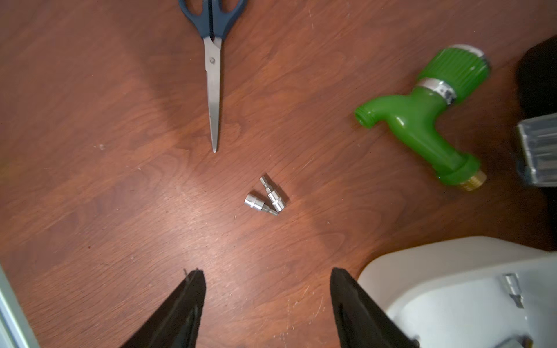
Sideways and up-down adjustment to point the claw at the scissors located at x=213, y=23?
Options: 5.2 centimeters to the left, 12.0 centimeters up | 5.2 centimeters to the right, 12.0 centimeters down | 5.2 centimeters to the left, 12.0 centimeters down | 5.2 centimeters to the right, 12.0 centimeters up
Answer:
5.2 centimeters to the left, 12.0 centimeters up
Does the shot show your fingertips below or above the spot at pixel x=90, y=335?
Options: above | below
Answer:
above
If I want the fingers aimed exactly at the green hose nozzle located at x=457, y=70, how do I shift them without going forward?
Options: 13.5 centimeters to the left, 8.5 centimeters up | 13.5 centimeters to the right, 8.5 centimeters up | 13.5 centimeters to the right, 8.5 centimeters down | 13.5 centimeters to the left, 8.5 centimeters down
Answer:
13.5 centimeters to the right, 8.5 centimeters up
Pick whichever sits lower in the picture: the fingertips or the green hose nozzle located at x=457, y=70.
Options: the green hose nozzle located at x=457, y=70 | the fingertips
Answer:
the fingertips
